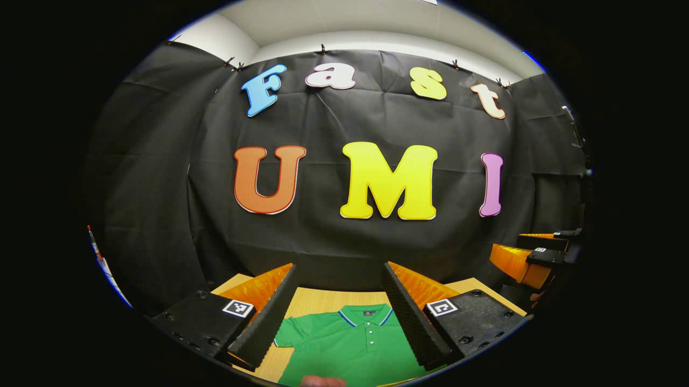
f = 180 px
The point at (407, 137) is how far from the point at (456, 167) (millimetres)? Roughly is fine. Leave out the unit. 234
The point at (334, 257) is how far from the point at (378, 97) (millimetres)? Roughly is fine. Leave out the unit. 734
The point at (424, 182) is how far from the point at (357, 135) (millimetres)? Roughly is fine. Leave out the unit. 305
what is distance of the point at (334, 257) to the camera
Use millimetres. Roughly is fine. Leave out the unit. 579
